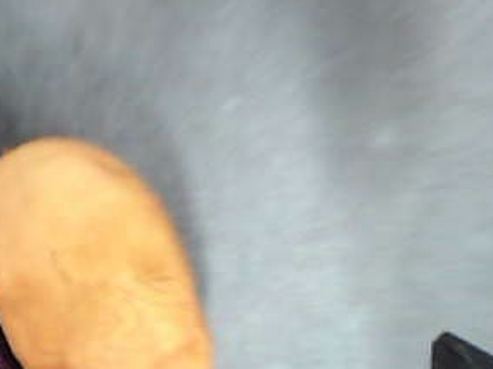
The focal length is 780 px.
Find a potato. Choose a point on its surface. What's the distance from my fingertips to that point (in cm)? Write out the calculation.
Where the fingertips would meet: at (194, 363), depth ≈ 13.3 cm
Potato: at (80, 253), depth ≈ 22.1 cm
Forward = object depth - fingertip depth = 22.1 - 13.3 = 8.8 cm
Right of the fingertips ≈ -3.2 cm
Down from the fingertips ≈ -1.3 cm
Straight-line distance = sqrt(forward^2 + right^2 + down^2) = sqrt(8.8^2 + (-3.2)^2 + (-1.3)^2) = 9.5 cm
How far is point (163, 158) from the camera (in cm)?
28.1
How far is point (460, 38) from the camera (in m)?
0.29
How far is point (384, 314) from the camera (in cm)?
28.6
